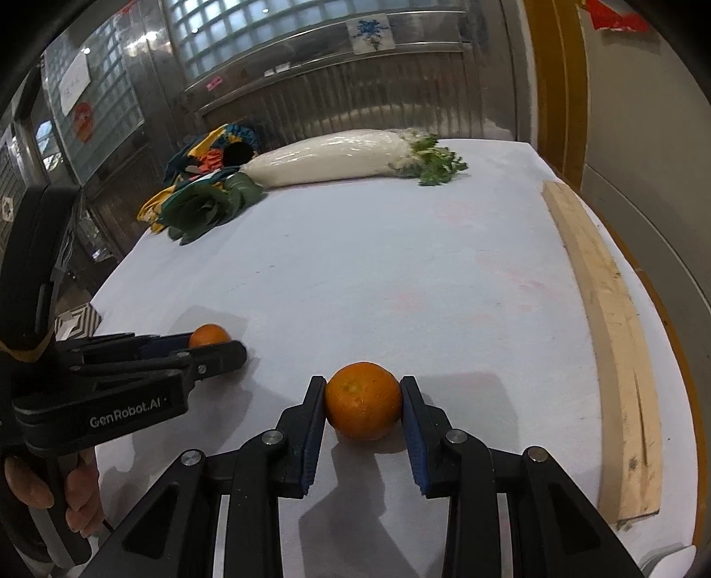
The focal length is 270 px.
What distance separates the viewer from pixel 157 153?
1.759 ft

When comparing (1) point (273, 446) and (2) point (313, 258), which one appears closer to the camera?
(1) point (273, 446)

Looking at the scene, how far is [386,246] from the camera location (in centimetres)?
22.5

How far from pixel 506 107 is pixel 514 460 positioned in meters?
0.585

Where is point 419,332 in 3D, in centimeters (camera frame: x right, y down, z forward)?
(3.7, 1.0, 16.1)

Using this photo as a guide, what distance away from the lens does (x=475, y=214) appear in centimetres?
23.3

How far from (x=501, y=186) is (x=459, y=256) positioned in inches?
6.11

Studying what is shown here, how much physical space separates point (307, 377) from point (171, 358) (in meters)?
0.078

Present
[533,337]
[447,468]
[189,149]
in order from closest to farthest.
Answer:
[447,468]
[533,337]
[189,149]

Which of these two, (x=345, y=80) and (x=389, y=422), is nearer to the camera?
(x=389, y=422)

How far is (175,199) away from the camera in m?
0.306

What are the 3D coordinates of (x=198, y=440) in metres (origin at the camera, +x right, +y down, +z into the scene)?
(-0.101, 0.079, 0.139)

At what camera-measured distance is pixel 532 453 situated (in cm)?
6.3

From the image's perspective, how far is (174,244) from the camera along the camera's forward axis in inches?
14.63

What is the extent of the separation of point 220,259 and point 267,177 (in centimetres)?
17.9

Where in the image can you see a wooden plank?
[609,319]

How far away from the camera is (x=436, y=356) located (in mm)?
147

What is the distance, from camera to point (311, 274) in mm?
222
